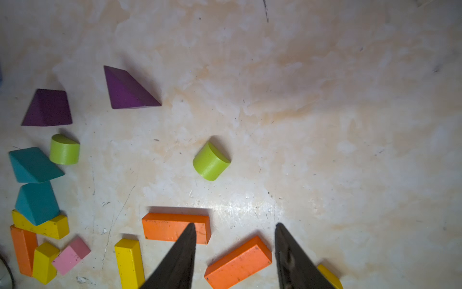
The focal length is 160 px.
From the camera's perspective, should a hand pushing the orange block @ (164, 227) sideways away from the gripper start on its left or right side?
right
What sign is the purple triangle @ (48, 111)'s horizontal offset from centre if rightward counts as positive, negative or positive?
negative
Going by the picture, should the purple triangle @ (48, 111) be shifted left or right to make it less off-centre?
right
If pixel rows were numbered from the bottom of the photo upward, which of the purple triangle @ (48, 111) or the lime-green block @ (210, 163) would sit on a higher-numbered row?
the purple triangle
